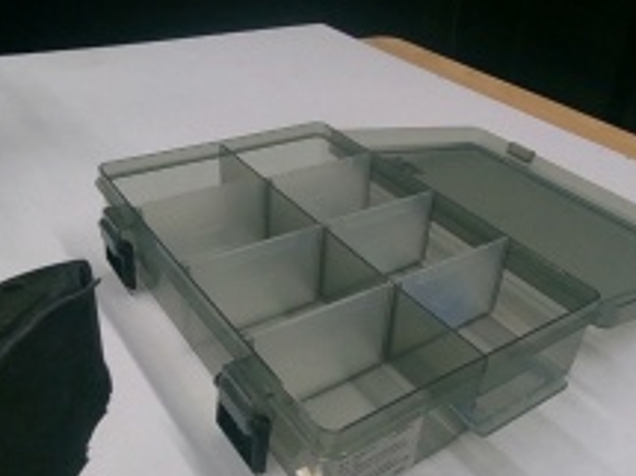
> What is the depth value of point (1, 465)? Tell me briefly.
About 6.8 centimeters from the camera.
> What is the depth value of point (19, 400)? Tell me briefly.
About 7.1 centimeters from the camera.
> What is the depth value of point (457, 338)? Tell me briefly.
About 21.6 centimeters from the camera.
